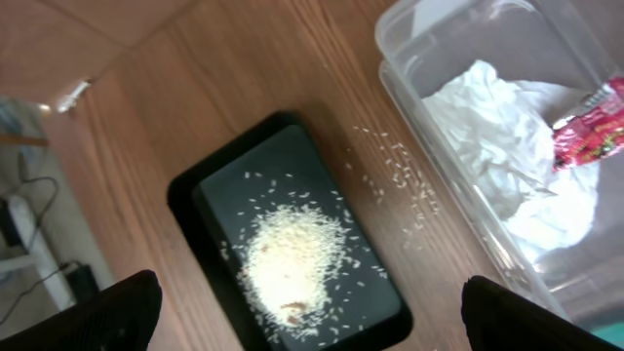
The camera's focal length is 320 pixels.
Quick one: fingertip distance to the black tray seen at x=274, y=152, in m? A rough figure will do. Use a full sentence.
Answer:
From the fingertips, the distance to the black tray seen at x=274, y=152 comes to 0.30 m.
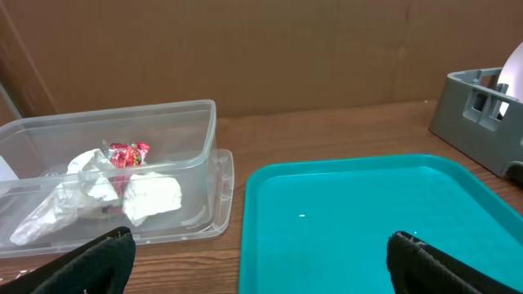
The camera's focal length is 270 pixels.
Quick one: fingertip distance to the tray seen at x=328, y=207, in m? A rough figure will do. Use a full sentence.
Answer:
From the fingertips, the distance to the tray seen at x=328, y=207 comes to 0.26 m.
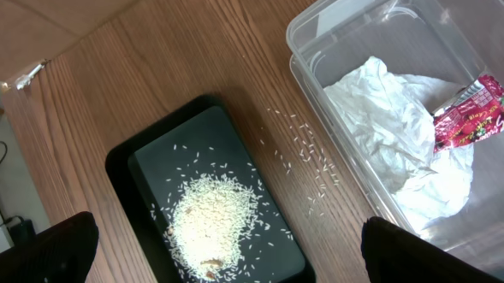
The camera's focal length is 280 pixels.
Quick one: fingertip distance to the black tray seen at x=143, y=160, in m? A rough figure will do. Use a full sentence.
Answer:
From the fingertips, the distance to the black tray seen at x=143, y=160 comes to 0.34 m.
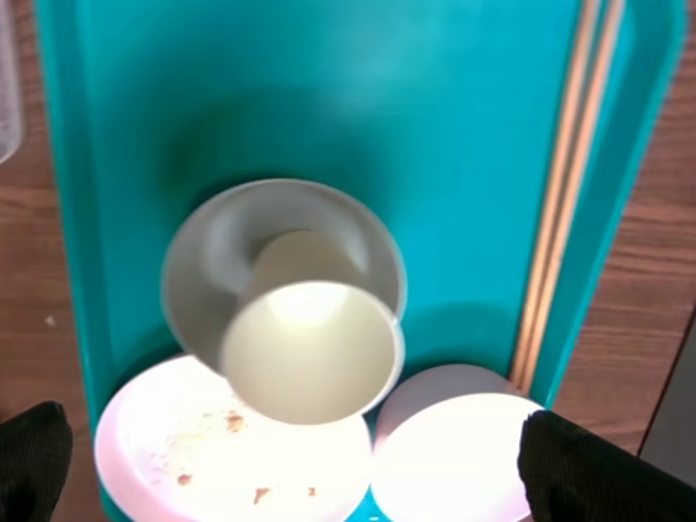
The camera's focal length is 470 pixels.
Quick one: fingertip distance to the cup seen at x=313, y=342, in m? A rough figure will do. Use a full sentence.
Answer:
From the fingertips, the distance to the cup seen at x=313, y=342 comes to 0.11 m.
